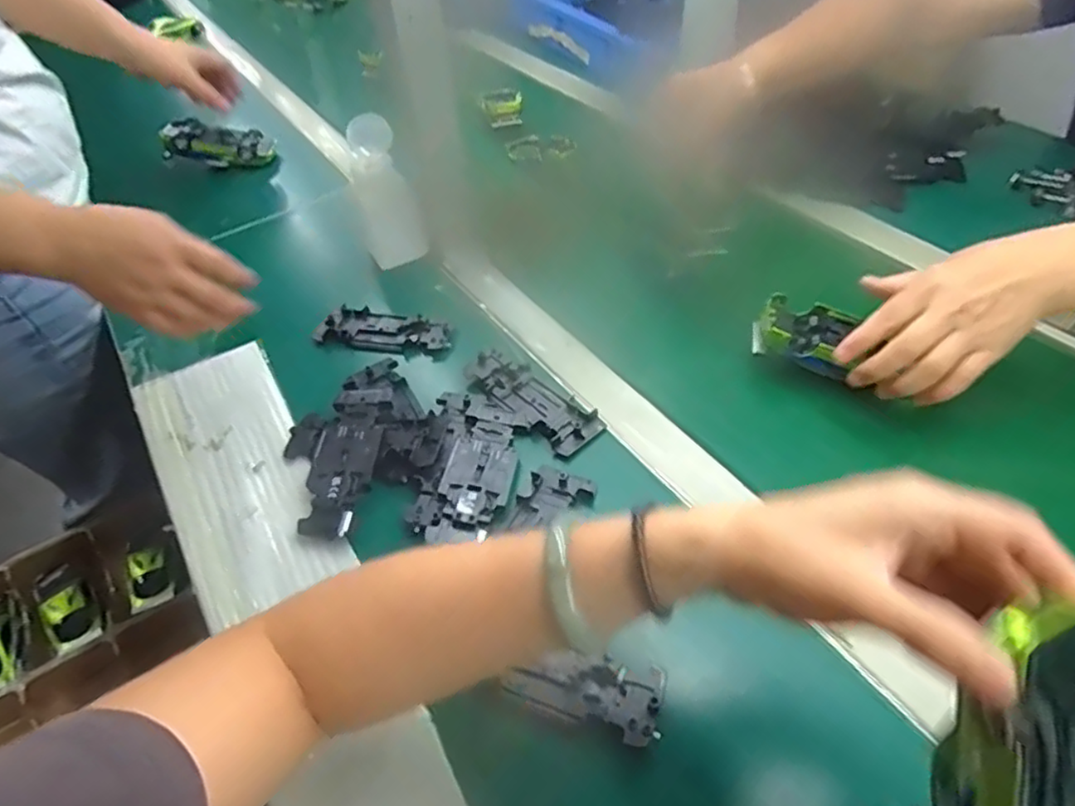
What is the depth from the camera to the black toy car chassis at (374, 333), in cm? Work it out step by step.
Edges: (315, 328), (451, 346)
Actual size across the view ≈ 12.5 cm
Size in the image = √((451 - 315)² + (346 - 328)²) = 137 px
Focal length ≈ 660 px
Depth = focal length · actual size / size in the image = 660 · 12.5 / 137 = 60.2 cm
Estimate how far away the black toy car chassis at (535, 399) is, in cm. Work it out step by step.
Edges: (468, 364), (590, 441)
Actual size across the view ≈ 11.5 cm
Size in the image = √((590 - 468)² + (441 - 364)²) = 144 px
Depth = focal length · actual size / size in the image = 660 · 11.5 / 144 = 52.7 cm
